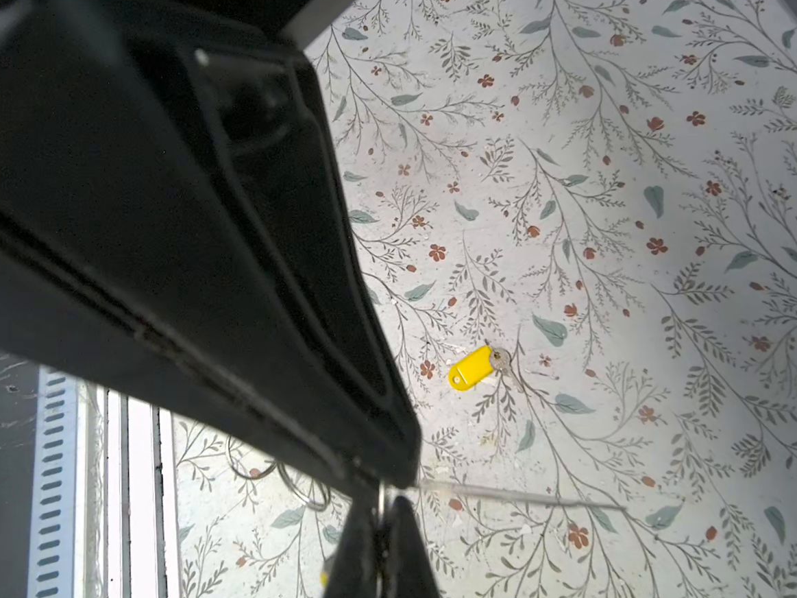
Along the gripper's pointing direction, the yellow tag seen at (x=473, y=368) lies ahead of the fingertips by 0.26 m.
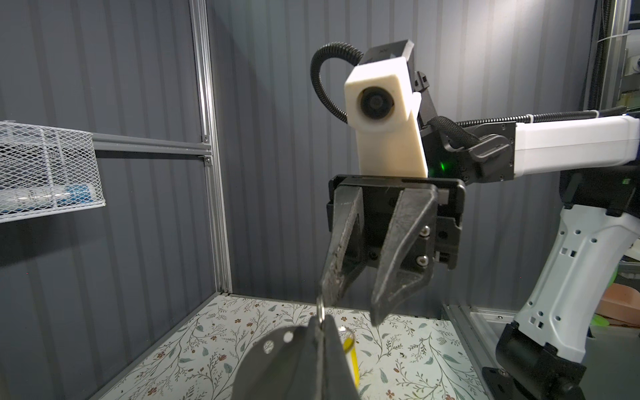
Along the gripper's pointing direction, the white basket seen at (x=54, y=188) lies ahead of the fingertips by 0.22 m.
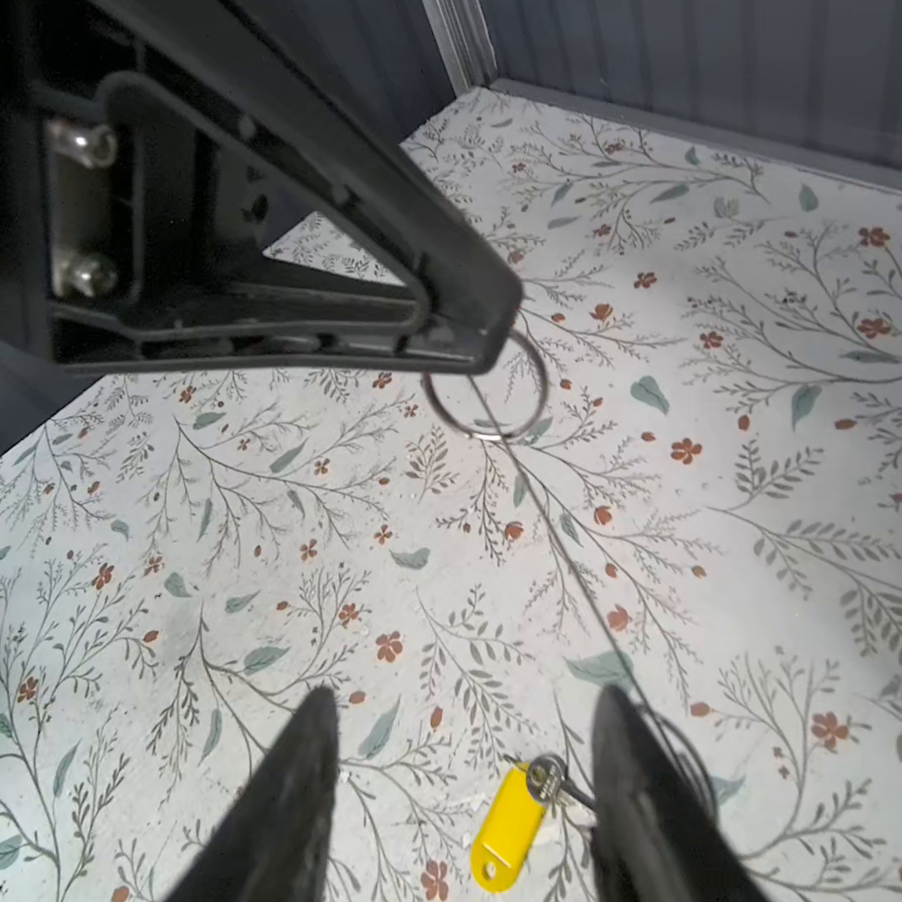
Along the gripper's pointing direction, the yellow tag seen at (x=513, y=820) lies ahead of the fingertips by 0.10 m.
